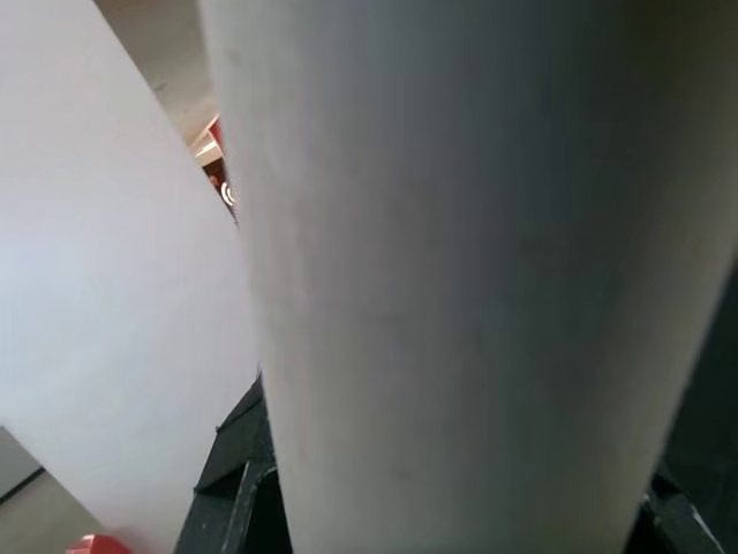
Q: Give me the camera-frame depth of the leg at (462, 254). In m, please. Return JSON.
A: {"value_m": 0.043}
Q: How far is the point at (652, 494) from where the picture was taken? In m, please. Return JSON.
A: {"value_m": 0.066}
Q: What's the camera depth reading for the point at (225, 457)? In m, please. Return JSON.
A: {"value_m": 0.067}
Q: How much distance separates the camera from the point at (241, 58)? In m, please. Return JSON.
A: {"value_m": 0.046}
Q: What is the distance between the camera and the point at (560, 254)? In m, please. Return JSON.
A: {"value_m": 0.043}
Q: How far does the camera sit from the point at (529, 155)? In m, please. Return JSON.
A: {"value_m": 0.039}
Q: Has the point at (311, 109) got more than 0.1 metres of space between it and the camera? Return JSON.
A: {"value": false}
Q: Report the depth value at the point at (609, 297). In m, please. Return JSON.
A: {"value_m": 0.046}
